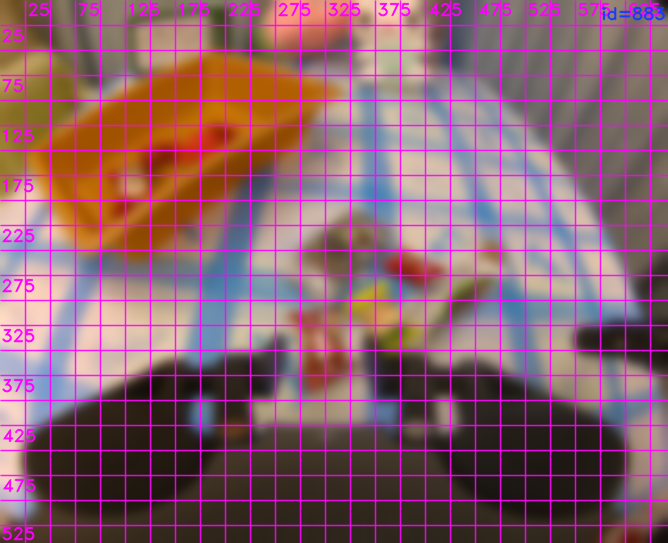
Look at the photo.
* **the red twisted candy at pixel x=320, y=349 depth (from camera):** 17.8 cm
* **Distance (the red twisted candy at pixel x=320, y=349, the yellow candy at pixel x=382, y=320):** 4.5 cm
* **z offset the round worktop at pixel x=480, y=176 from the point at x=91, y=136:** 8.7 cm
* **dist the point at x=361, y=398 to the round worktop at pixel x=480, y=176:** 29.3 cm
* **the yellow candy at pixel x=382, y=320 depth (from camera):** 19.5 cm
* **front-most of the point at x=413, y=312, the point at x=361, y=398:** The point at x=361, y=398
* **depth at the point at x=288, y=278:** 21.5 cm
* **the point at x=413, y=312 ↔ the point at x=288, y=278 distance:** 8.9 cm
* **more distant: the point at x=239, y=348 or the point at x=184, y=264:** The point at x=184, y=264
